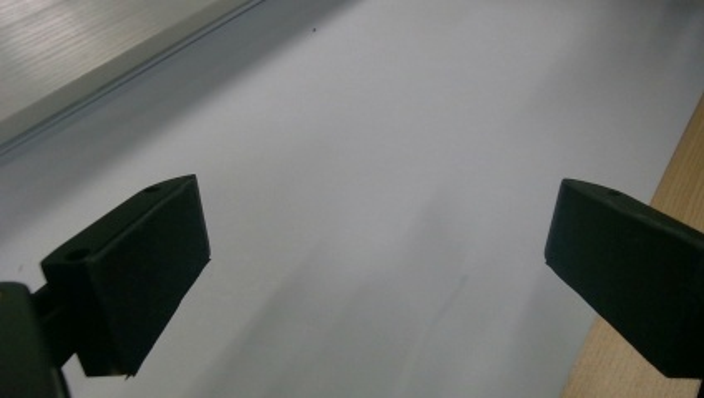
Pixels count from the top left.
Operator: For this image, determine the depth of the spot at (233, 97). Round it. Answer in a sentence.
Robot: The distance from the camera to the spot at (233, 97) is 19 cm.
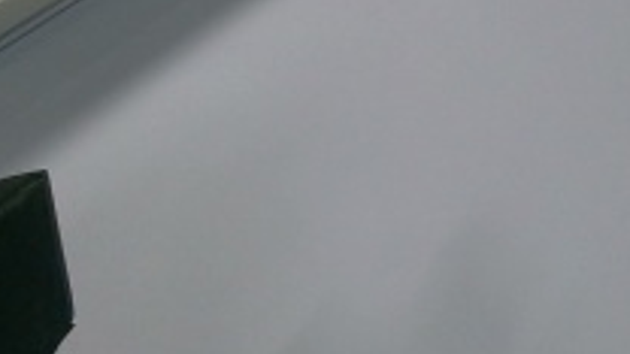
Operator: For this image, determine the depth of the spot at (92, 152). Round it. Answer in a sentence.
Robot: The distance from the camera to the spot at (92, 152) is 18 cm.
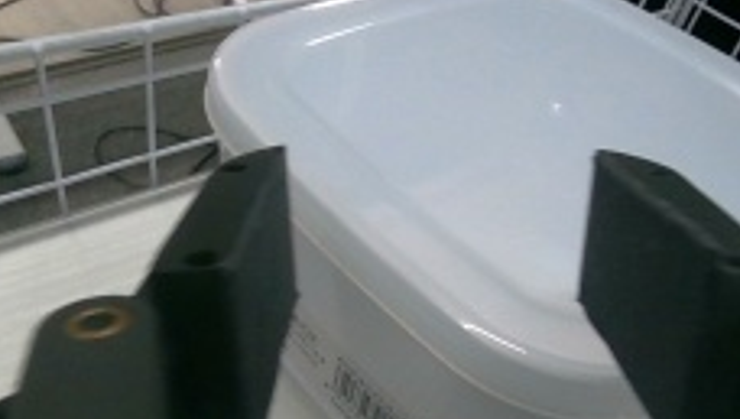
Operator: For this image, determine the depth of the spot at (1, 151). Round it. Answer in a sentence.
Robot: The distance from the camera to the spot at (1, 151) is 139 cm.
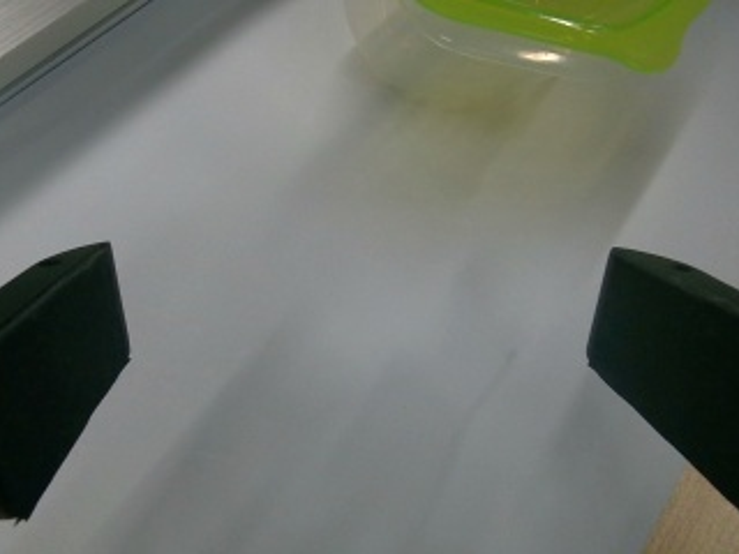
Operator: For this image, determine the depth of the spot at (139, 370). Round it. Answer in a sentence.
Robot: The distance from the camera to the spot at (139, 370) is 13 cm.
